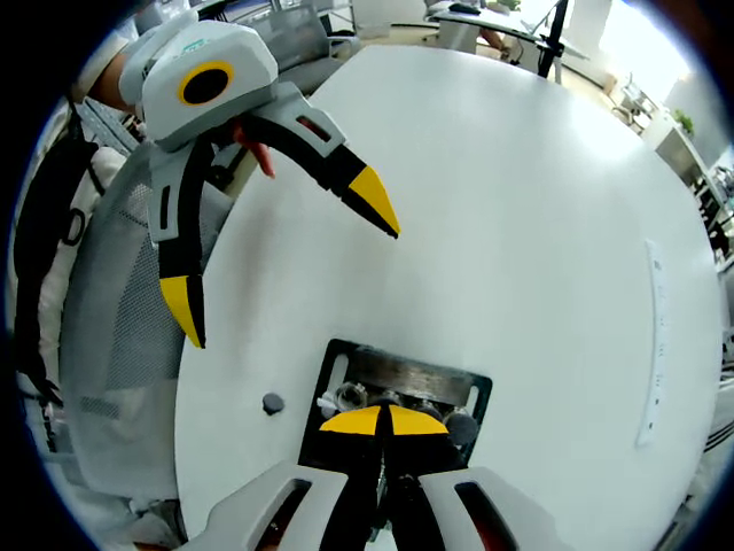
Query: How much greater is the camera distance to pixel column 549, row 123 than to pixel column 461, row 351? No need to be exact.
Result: ~7 cm.
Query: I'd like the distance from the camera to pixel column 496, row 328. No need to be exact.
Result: ~19 cm.
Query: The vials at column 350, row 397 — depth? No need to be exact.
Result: ~14 cm.
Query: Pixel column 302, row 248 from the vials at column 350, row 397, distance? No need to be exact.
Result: ~15 cm.
